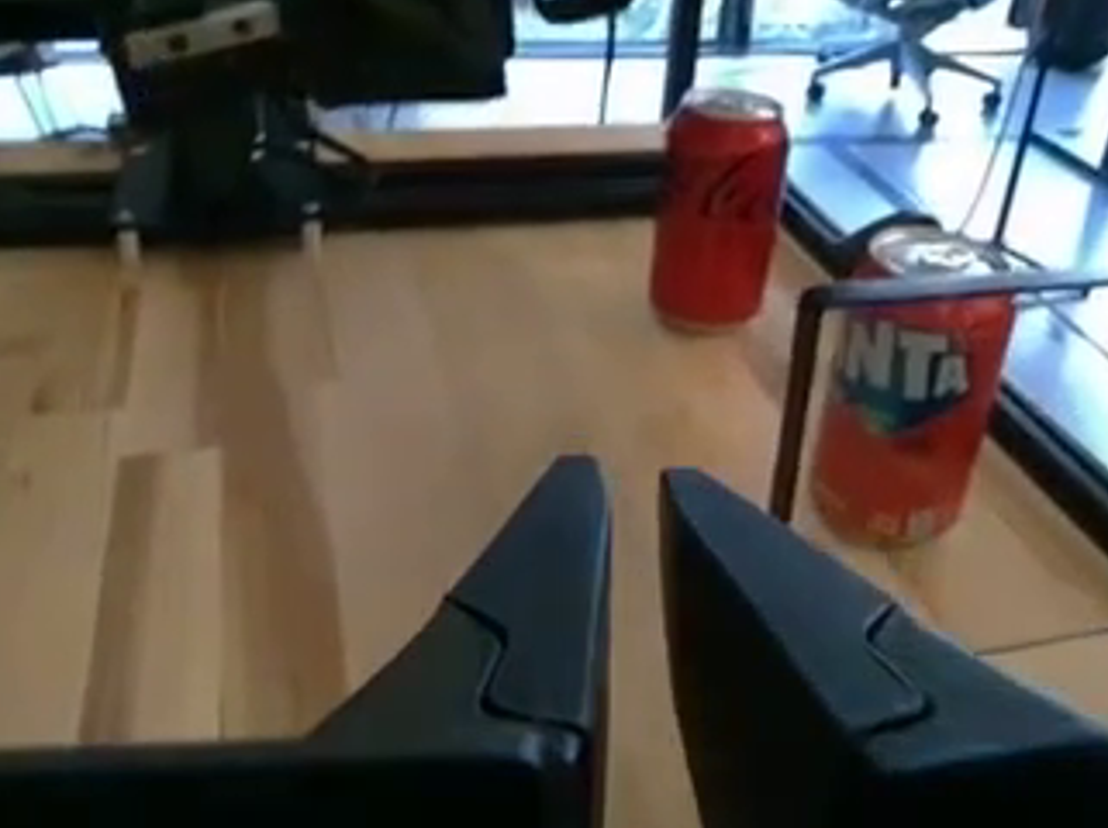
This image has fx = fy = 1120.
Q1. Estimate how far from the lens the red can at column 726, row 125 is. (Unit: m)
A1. 0.571 metres

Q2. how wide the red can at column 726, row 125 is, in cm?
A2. 6.2 centimetres

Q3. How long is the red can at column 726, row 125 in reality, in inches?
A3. 5.1 inches

